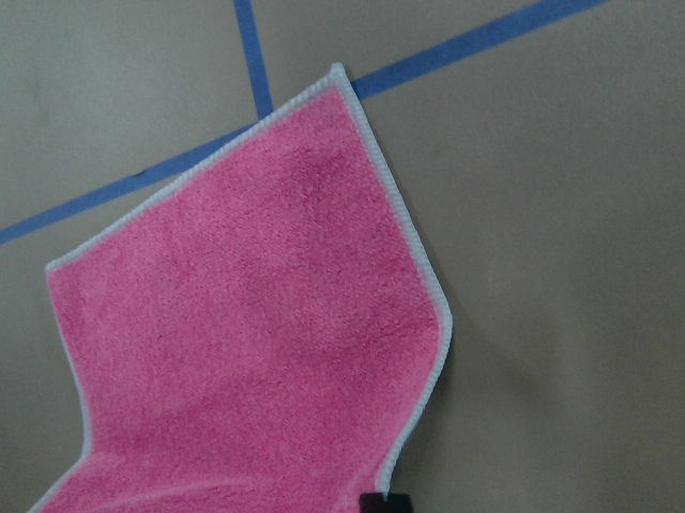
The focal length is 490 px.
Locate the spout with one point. Not visible
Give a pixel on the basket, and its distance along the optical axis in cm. Not in the image
Estimate the distance between the camera and the pink towel at <256, 342>. I need it in cm. 25.4
